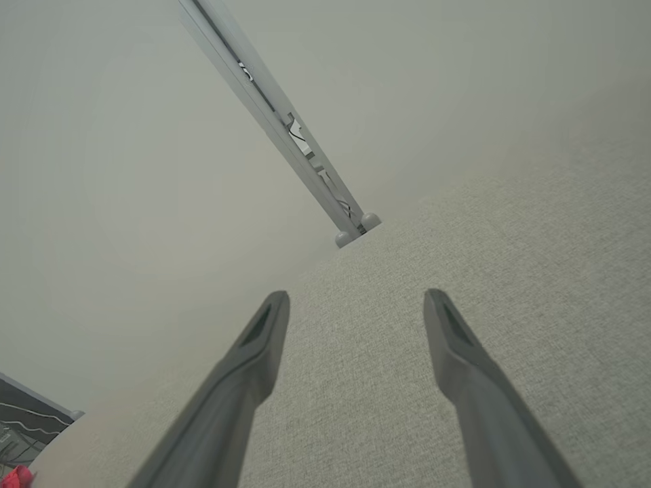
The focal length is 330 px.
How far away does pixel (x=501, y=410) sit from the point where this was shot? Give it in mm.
Depth: 65 millimetres.
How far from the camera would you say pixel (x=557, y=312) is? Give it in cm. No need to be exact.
I'd estimate 18 centimetres.
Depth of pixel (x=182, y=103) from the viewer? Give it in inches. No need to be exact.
Estimated at 25 inches.
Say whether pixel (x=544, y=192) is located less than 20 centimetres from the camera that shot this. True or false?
False.
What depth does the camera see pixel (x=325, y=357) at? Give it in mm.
I'd estimate 263 millimetres.
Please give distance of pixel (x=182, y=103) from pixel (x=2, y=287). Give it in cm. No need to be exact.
61 centimetres
